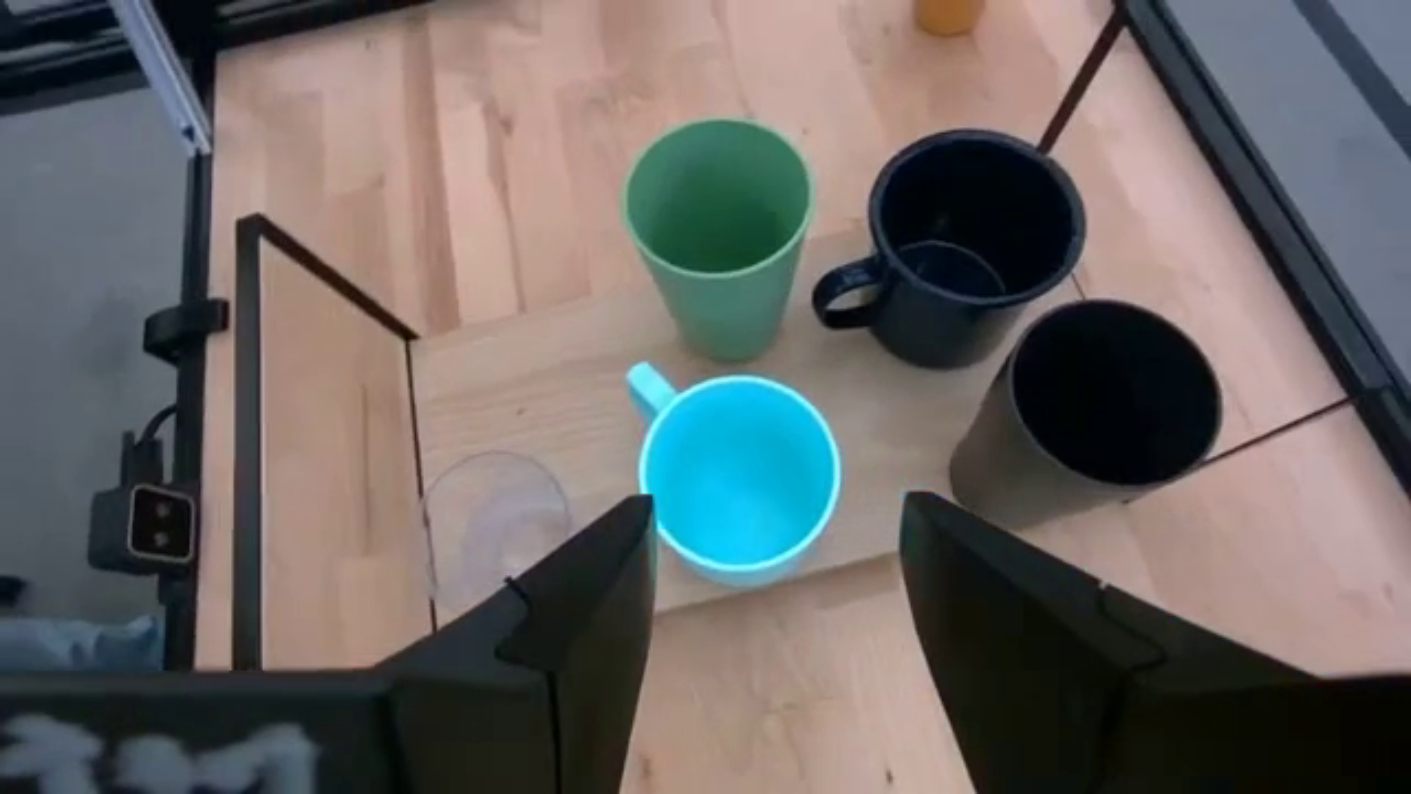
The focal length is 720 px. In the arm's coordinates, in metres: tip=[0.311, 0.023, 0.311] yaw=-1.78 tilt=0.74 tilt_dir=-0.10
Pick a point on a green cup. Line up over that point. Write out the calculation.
Green cup: pixel (717, 204)
Spot straight below the gripper: (782, 640)
Error right in the image ≈ -0.026 m
Error up in the image ≈ 0.209 m
Image right, in the arm's axes = (cos(yaw), sin(yaw)) = (cos(-1.78), sin(-1.78)) = (-0.208, -0.978)
Image up, in the arm's axes = (-sin(yaw), cos(yaw)) = (0.978, -0.208)
Move = error right × image right + error up × image up = -0.026 × (-0.208, -0.978) + 0.209 × (0.978, -0.208) = (0.210, -0.018) m
New position = tip + move = (0.311, 0.023) + (0.210, -0.018) = (0.521, 0.005) m
Length of the move = √(0.210² + (-0.018)²) = 0.211 m
Already lined up (within 0.02 m)? 0.211 ≥ 0.02, so no
